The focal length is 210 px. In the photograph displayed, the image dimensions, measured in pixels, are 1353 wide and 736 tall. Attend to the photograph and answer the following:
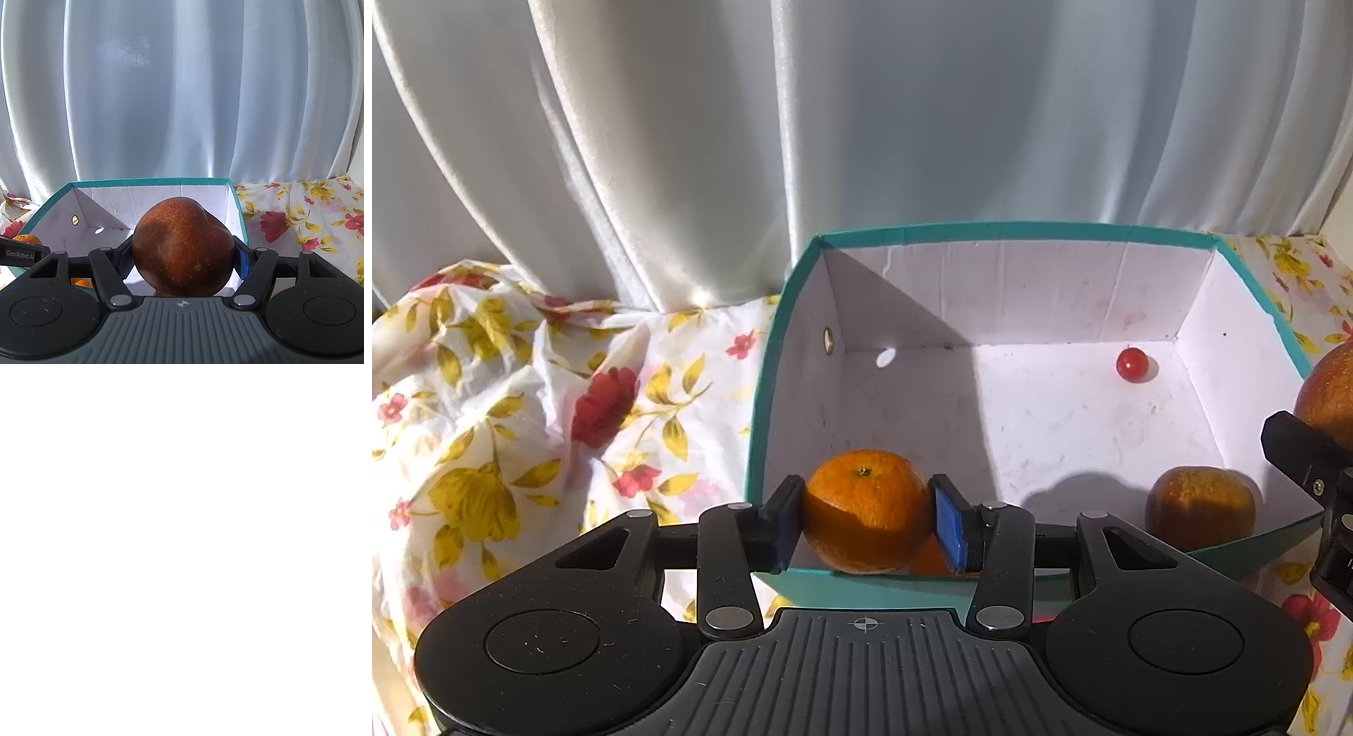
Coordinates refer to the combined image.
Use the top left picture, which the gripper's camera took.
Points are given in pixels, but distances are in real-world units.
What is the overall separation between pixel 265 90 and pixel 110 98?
0.31 m

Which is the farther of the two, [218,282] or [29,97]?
[29,97]

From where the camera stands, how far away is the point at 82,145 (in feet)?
1.27

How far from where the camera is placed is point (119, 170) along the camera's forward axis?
444mm

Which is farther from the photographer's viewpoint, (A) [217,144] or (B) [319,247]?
(A) [217,144]

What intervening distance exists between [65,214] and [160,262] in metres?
0.31

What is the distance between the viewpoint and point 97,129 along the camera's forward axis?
0.39 metres

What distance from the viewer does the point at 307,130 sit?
1.366ft

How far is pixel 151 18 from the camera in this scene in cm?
29.7

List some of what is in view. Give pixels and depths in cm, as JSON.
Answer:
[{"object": "large red-brown apple", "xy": [180, 246], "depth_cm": 9.3}]

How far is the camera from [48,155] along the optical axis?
0.40 m

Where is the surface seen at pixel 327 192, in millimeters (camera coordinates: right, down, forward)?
(371, 24, 439)

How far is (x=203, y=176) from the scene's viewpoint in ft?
1.55

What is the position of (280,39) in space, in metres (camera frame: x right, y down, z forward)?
(0.196, -0.289, 0.314)

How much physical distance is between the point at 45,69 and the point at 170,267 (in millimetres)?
438

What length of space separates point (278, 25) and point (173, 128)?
317 millimetres

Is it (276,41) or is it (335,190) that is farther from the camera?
(335,190)

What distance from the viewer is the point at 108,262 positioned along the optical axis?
3.10 inches
